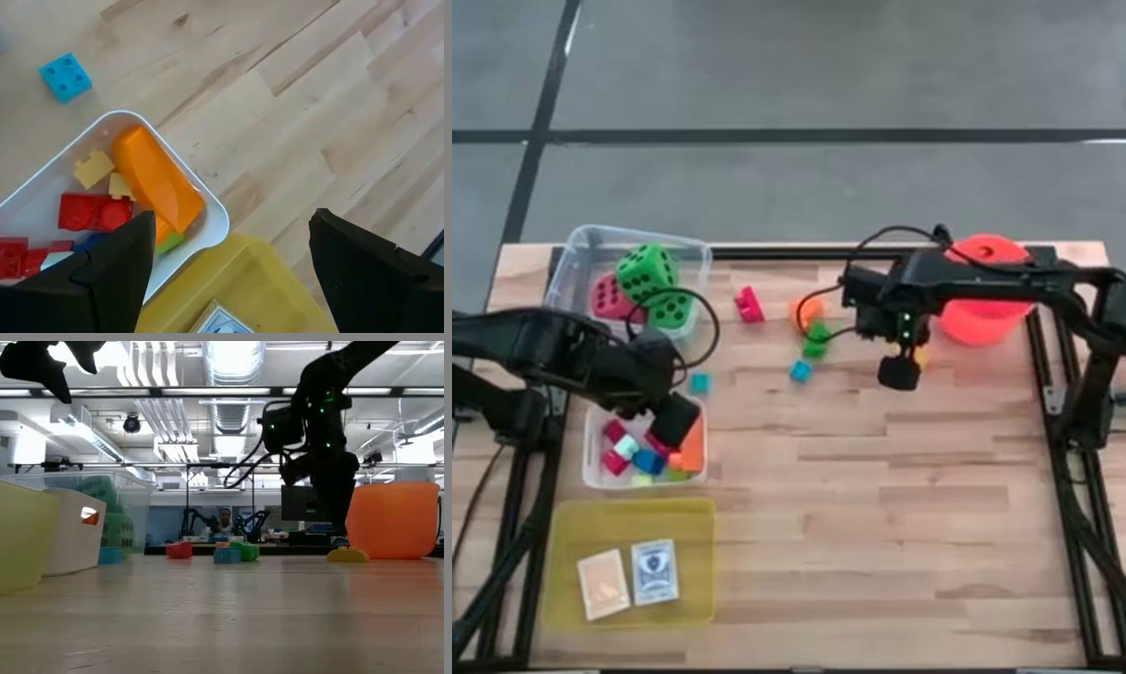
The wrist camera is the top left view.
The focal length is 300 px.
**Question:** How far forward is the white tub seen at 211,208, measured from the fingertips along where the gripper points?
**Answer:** 14.4 cm

